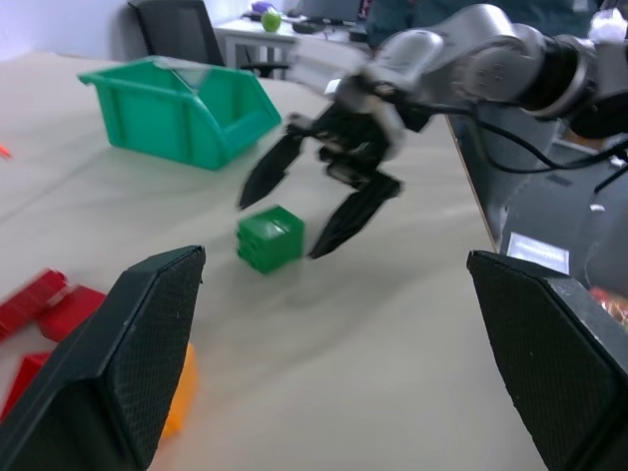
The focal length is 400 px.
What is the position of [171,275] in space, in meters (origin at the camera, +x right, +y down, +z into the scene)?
(-0.029, 0.008, 0.079)

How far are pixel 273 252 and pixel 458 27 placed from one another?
21.6cm

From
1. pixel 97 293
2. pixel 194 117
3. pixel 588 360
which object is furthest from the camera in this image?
pixel 194 117

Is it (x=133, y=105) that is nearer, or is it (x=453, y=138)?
(x=133, y=105)

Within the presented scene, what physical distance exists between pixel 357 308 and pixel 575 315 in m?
0.199

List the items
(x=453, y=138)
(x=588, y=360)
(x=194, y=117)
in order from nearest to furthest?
1. (x=588, y=360)
2. (x=194, y=117)
3. (x=453, y=138)

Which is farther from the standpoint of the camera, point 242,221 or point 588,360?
point 242,221

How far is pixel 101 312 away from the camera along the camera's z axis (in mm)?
65

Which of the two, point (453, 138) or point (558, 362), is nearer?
point (558, 362)

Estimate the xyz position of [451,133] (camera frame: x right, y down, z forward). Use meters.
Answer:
(0.204, -0.152, 0.582)

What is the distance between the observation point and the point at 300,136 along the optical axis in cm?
30.1

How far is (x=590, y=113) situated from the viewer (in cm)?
30.9

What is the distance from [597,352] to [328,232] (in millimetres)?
221

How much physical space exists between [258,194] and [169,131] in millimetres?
165

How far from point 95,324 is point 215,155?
1.194 feet

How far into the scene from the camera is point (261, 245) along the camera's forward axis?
27.3 cm

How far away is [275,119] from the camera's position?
488 millimetres

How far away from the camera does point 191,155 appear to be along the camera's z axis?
41.9 cm

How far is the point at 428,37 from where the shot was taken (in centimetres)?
28.2

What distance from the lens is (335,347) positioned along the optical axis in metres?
0.232

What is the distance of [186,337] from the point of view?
86mm

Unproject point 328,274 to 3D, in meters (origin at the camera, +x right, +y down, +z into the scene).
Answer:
(0.011, 0.029, 0.285)

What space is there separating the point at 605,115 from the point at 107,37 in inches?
37.57
